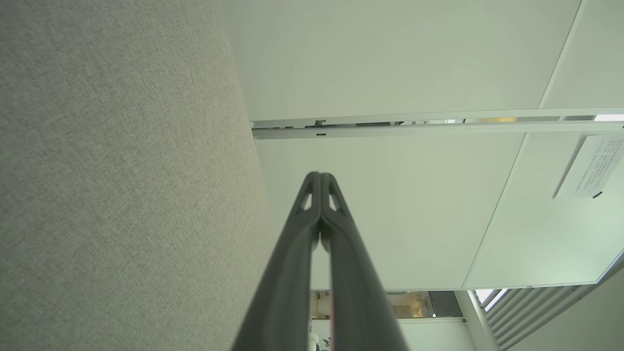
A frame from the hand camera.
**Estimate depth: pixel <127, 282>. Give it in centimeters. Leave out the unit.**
17.3

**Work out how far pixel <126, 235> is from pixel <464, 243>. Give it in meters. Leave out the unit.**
1.291

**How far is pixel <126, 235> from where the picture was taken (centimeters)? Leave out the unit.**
17.3

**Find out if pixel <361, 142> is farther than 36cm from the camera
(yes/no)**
Yes

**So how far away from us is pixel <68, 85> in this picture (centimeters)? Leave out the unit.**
13.4

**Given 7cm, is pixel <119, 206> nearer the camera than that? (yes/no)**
No

